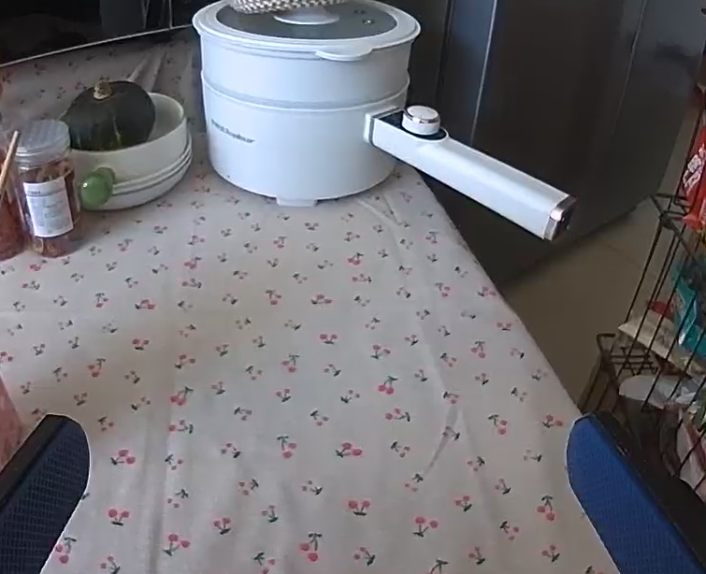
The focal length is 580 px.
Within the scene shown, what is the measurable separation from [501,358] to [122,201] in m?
0.39

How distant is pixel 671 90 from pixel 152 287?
110.2cm

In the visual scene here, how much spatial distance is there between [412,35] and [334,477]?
0.41m

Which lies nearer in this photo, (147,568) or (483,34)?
(147,568)

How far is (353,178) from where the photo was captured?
0.59 metres

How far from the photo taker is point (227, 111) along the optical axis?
0.54m

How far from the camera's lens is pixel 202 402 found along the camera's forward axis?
0.40 meters

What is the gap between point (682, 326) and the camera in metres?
0.45

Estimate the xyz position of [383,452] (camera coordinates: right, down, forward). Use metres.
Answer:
(0.021, 0.112, 0.378)

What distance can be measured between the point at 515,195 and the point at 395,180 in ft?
0.71

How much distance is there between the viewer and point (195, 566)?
11.77 inches

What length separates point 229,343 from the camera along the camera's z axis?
44.4 centimetres

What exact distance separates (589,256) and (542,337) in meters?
0.29

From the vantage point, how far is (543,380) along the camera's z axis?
435 mm

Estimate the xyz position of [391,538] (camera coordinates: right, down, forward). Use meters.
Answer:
(0.024, 0.153, 0.327)

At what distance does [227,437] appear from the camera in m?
0.38

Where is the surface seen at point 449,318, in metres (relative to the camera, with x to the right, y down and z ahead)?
(0.082, 0.027, 0.489)

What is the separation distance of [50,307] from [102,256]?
0.08 meters

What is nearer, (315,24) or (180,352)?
(180,352)

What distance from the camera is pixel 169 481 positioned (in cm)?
34.3

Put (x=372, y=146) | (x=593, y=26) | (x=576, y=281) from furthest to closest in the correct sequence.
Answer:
(x=576, y=281) > (x=593, y=26) > (x=372, y=146)

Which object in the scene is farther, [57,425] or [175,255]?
[175,255]

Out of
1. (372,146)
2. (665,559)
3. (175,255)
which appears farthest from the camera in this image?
(372,146)
